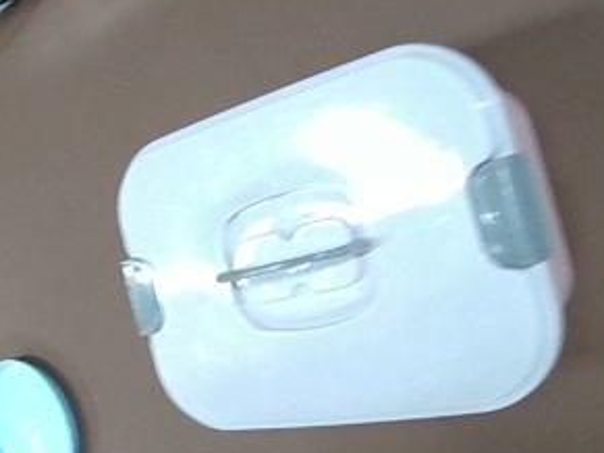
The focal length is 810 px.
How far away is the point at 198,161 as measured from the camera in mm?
606

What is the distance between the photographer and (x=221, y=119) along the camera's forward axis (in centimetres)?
59.2

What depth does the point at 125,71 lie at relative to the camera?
2.732 feet

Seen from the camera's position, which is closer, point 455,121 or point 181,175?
point 455,121

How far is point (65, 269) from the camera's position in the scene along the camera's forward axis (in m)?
0.927

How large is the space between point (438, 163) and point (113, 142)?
0.454 metres

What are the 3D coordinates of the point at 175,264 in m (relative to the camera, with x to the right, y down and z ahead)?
(-0.102, 0.030, 0.634)

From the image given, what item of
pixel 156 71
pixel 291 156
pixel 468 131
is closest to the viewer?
pixel 468 131

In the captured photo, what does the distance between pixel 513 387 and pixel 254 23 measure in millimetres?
409

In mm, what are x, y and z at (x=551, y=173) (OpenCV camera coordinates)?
(184, -40, 628)

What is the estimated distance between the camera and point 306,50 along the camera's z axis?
2.358 ft

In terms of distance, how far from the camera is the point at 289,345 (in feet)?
1.927

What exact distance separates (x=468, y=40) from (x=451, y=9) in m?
0.029

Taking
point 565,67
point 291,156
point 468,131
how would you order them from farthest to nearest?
point 565,67 → point 291,156 → point 468,131

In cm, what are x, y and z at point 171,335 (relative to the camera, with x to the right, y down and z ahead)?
(-10.7, 8.8, 64.5)

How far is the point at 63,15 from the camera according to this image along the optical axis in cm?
87.0

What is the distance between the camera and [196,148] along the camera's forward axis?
605 mm

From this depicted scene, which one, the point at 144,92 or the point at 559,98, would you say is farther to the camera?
the point at 144,92

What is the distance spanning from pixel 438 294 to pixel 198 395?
8.90 inches

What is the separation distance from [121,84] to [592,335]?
514 millimetres

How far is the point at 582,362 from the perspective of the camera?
637 millimetres

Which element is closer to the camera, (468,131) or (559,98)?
(468,131)

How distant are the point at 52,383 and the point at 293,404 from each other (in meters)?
0.470
